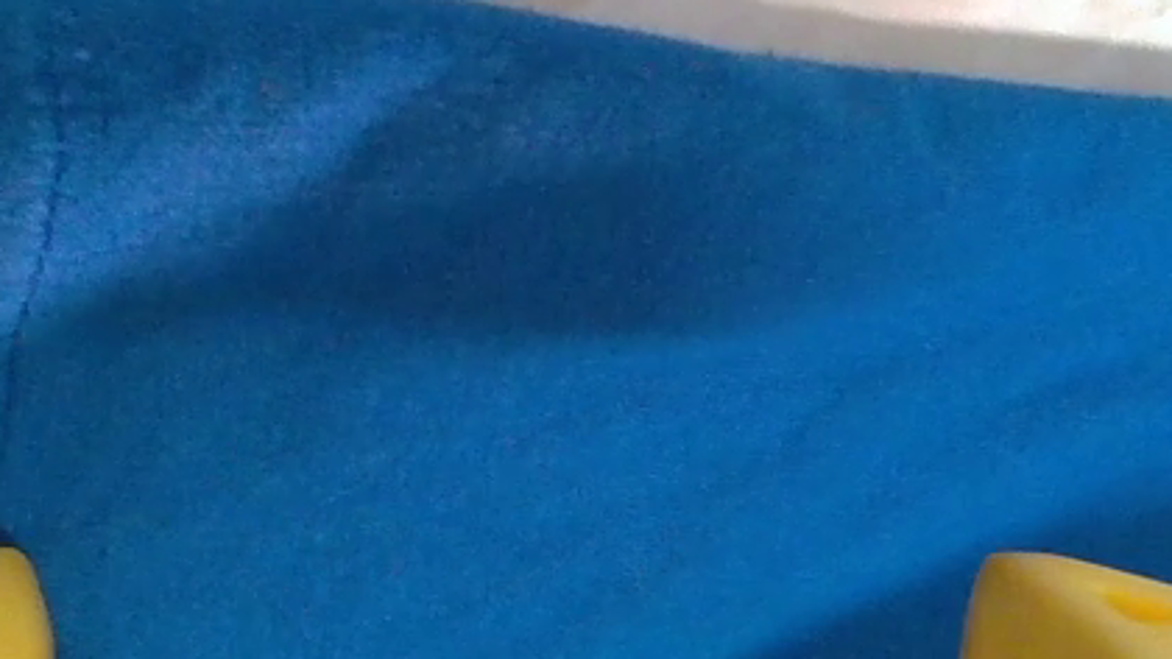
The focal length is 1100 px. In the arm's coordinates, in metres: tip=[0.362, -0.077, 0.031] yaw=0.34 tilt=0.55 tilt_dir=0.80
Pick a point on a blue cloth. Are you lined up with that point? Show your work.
Blue cloth: at (509, 425)
Going straight down, the gripper lands at: (428, 535)
Gap right in the picture ≈ 0.008 m
Gap up in the picture ≈ 0.010 m
Picture right, in the arm's axes = (cos(yaw), sin(yaw)) = (cos(0.34), sin(0.34)) = (0.943, 0.333)
Picture up, in the arm's axes = (-sin(yaw), cos(yaw)) = (-0.333, 0.943)
Move = gap right · picture right + gap up · picture up = 0.008 · (0.943, 0.333) + 0.010 · (-0.333, 0.943) = (0.004, 0.012) m
Goal = tip + move = (0.362, -0.077) + (0.004, 0.012) = (0.366, -0.065) m
Distance to move = √(0.004² + 0.012²) = 0.013 m
Lined up (within 0.02 m)? 0.013 < 0.02, so yes
